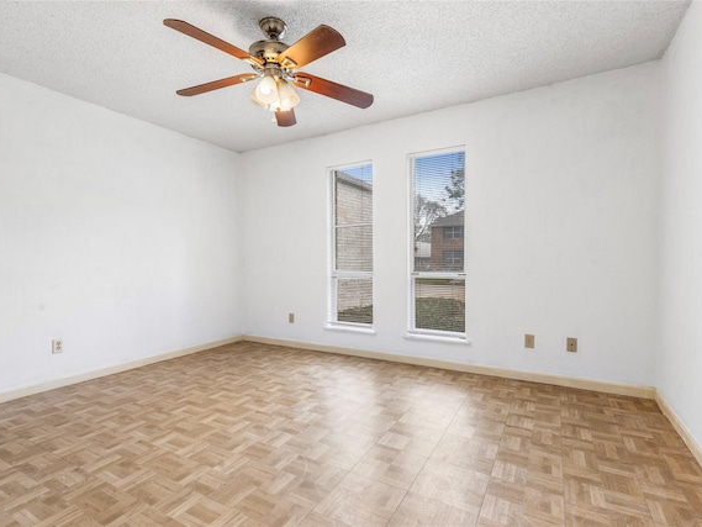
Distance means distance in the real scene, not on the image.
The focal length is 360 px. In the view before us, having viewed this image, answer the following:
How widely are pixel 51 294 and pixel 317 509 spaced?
10.5 feet

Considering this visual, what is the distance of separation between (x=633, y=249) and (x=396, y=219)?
7.06 feet

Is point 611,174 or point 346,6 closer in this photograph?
point 346,6

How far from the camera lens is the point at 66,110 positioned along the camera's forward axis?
137 inches

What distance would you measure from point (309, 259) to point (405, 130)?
195 centimetres

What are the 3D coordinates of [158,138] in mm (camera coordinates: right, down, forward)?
(-2213, -1436, 4263)

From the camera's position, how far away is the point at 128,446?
2.26m

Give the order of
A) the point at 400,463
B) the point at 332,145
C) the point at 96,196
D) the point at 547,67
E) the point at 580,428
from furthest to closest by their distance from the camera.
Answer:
1. the point at 332,145
2. the point at 96,196
3. the point at 547,67
4. the point at 580,428
5. the point at 400,463

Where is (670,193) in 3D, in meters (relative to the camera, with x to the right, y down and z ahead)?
(2.28, -0.50, 2.54)

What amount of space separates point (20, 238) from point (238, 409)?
240cm

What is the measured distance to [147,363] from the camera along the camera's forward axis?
410cm

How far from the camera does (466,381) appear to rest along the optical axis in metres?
3.31

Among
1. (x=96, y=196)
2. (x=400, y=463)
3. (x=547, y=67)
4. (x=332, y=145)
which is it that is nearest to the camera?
(x=400, y=463)

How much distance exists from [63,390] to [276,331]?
90.5 inches

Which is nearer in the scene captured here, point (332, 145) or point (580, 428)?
point (580, 428)

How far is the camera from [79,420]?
8.74 ft

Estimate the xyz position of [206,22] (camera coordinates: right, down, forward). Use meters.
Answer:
(-0.93, -1.56, 2.39)

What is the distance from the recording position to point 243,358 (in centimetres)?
428

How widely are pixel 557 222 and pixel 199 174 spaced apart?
4.16 metres

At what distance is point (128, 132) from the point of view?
399cm

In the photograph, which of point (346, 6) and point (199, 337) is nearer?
point (346, 6)

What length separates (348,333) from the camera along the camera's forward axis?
4385mm

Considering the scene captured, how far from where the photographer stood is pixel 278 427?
2.46 metres
